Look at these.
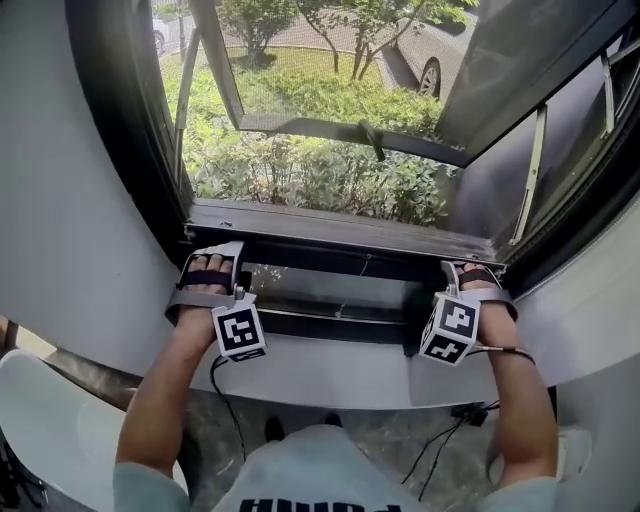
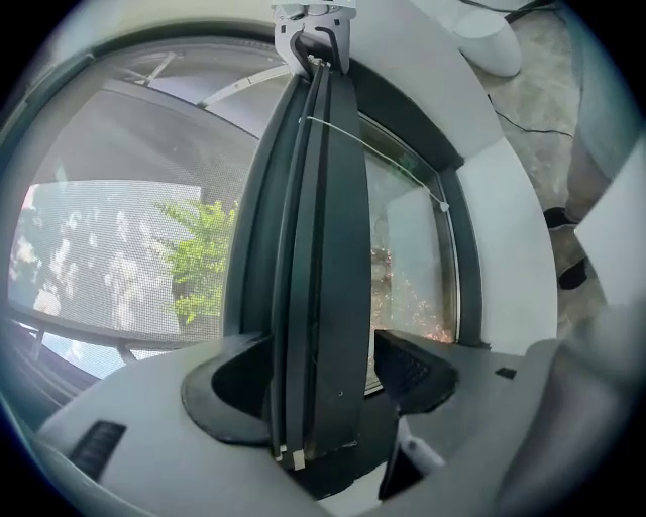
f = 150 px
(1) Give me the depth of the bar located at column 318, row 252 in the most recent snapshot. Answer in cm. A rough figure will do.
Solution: 13 centimetres
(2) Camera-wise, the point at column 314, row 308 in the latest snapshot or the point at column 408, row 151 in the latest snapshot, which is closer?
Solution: the point at column 314, row 308 in the latest snapshot
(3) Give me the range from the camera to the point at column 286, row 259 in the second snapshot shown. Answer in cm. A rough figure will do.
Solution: 13 centimetres
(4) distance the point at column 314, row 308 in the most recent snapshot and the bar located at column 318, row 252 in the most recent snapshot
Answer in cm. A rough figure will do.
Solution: 5 centimetres
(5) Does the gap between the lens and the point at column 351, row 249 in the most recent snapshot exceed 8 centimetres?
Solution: yes
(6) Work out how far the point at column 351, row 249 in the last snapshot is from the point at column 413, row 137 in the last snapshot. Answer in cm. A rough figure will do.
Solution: 60 centimetres
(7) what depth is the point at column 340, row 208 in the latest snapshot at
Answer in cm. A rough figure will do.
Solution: 15 centimetres
